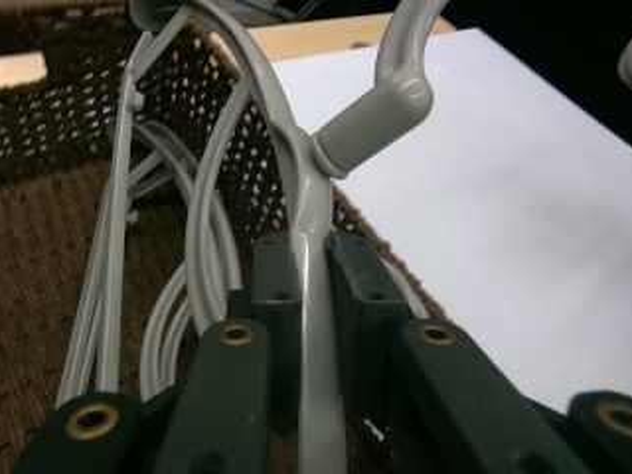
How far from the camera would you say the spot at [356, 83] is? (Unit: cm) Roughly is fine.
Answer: approximately 53 cm
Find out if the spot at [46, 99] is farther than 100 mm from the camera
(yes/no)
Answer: yes
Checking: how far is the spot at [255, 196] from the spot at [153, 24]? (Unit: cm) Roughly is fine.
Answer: approximately 12 cm
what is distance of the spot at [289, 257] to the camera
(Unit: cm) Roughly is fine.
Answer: approximately 9 cm
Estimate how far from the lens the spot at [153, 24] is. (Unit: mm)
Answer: approximately 224 mm
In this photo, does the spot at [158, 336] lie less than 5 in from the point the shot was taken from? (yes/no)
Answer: no
